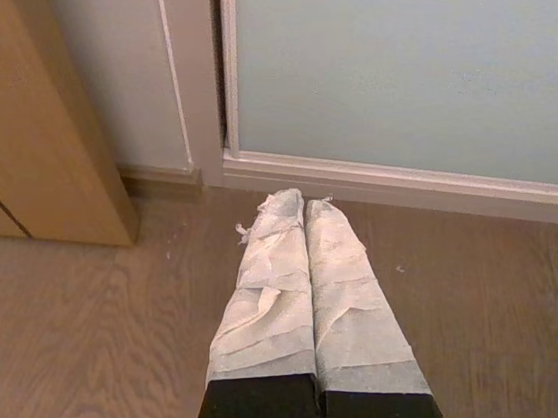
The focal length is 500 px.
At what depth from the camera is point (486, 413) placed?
0.710 metres

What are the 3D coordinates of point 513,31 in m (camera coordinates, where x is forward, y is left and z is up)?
(0.539, -0.243, 0.185)

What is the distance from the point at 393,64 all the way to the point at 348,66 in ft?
0.170

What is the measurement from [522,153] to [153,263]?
57.3cm

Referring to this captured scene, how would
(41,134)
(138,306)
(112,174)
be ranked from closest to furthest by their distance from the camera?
(41,134) → (112,174) → (138,306)

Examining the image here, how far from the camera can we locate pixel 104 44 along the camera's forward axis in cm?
55.2

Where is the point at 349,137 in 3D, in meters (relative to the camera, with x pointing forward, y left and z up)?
(0.731, -0.100, 0.102)

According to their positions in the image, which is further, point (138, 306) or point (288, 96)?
point (138, 306)

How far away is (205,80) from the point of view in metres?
0.610

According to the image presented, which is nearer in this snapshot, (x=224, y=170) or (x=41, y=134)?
(x=41, y=134)

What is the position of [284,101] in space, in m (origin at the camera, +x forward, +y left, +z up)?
(0.662, -0.005, 0.141)

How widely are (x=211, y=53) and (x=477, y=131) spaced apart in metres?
0.375

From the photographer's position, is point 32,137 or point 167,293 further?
point 167,293

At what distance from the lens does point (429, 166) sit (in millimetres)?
789

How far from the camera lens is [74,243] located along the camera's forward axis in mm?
783

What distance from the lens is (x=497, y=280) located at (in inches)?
31.87

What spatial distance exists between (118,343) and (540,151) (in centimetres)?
66.7

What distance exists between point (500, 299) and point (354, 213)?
264 millimetres

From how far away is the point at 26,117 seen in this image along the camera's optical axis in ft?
1.553

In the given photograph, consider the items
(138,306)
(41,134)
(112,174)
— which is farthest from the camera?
(138,306)

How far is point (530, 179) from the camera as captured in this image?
2.613ft

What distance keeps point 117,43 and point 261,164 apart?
0.314m

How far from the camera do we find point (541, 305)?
794mm
